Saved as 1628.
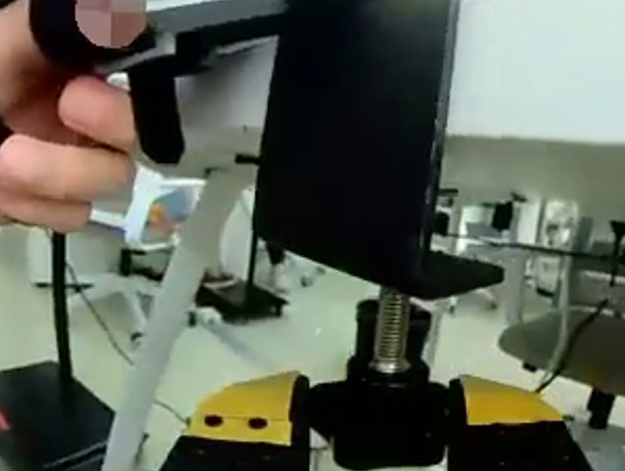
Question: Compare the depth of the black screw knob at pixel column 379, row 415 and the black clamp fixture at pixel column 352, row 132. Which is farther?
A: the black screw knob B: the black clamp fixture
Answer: A

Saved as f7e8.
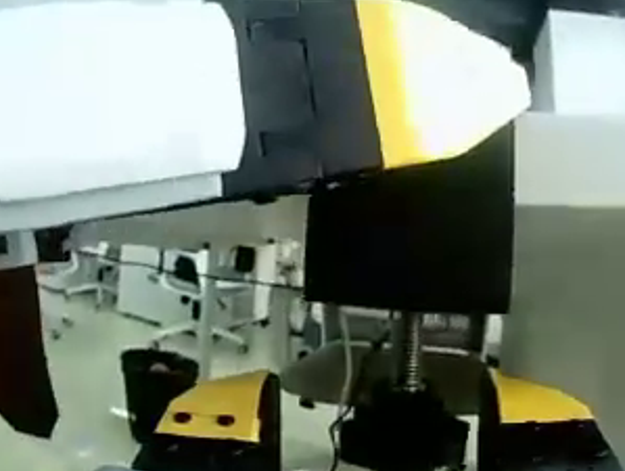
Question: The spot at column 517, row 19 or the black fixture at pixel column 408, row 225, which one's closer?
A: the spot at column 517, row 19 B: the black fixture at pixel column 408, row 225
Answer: B

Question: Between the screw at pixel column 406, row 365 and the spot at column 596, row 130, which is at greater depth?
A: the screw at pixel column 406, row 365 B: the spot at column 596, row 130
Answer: A

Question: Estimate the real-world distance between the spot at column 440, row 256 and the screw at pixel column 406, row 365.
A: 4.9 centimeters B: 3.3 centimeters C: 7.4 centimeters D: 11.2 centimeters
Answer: B

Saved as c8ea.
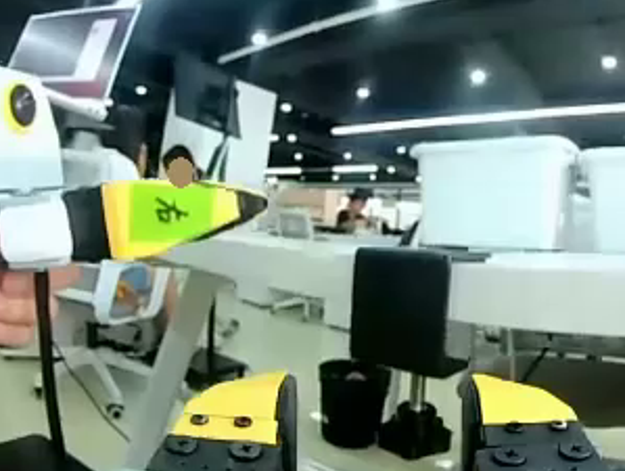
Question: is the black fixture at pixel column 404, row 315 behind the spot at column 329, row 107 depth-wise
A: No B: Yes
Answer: A

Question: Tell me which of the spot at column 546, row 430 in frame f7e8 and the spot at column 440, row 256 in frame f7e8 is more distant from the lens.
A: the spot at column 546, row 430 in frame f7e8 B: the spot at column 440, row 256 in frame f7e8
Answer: B

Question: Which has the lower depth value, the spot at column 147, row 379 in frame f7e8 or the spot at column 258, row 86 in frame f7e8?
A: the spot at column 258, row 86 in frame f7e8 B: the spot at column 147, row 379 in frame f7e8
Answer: A

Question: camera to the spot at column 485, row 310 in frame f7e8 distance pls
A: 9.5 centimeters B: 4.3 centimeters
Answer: A

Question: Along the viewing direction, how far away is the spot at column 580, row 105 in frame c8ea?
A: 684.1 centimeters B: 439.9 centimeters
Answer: B

